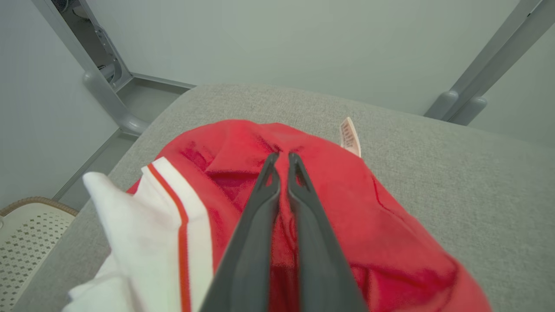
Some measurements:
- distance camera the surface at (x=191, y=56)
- 600 mm
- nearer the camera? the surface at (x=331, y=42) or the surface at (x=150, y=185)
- the surface at (x=150, y=185)
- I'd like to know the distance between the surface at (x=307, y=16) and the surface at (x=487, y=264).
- 476 mm
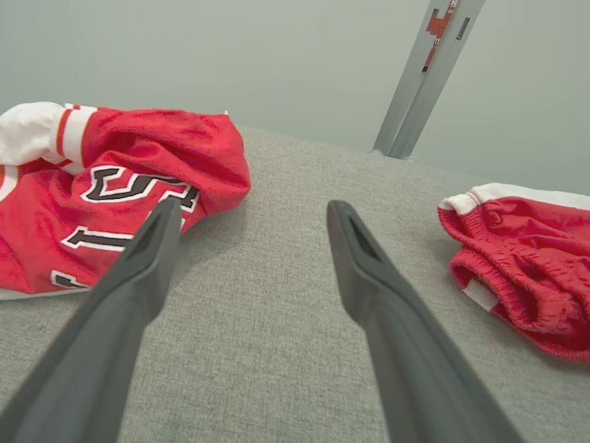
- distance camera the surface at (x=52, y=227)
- 174 mm
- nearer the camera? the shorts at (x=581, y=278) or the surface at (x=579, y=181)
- the shorts at (x=581, y=278)
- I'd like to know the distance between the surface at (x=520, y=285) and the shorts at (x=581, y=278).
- 32 mm
